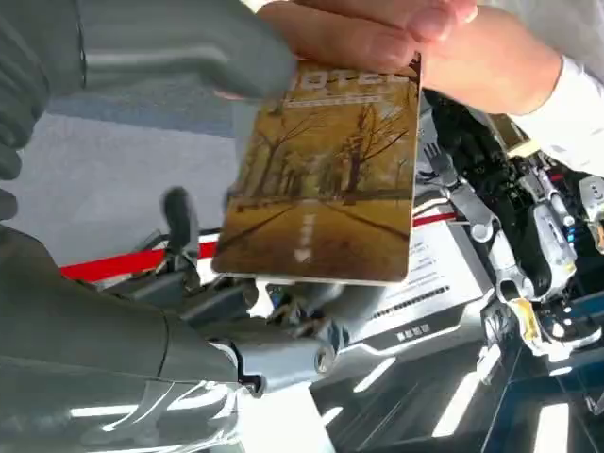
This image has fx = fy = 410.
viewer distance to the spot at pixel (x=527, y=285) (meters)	1.60
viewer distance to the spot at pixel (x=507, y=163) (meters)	1.75
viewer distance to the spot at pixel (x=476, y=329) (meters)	5.58
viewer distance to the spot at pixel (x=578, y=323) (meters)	1.70
